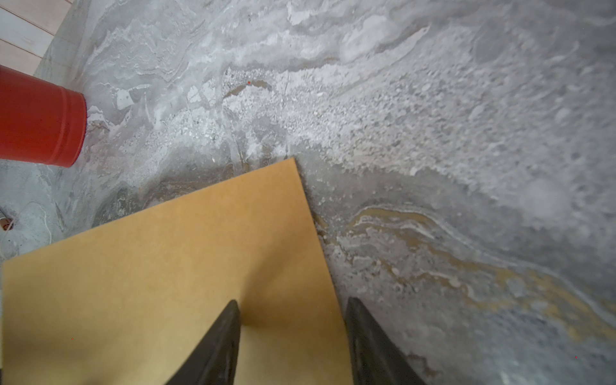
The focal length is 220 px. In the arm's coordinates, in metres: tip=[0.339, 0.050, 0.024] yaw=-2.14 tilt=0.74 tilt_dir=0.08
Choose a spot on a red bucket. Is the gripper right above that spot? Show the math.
Red bucket: pixel (43, 115)
Spot straight below the gripper: (299, 310)
Offset right in the image ≈ -0.297 m
Offset up in the image ≈ 0.138 m
Image right, in the arm's axes = (cos(yaw), sin(yaw)) = (cos(-2.14), sin(-2.14)) = (-0.539, -0.842)
Image up, in the arm's axes = (-sin(yaw), cos(yaw)) = (0.842, -0.539)
Move = offset right × image right + offset up × image up = -0.297 × (-0.539, -0.842) + 0.138 × (0.842, -0.539) = (0.276, 0.176) m
New position = tip + move = (0.339, 0.050) + (0.276, 0.176) = (0.615, 0.226) m
Distance to move = √(0.276² + 0.176²) = 0.327 m
Lined up (within 0.02 m)? 0.327 ≥ 0.02, so no
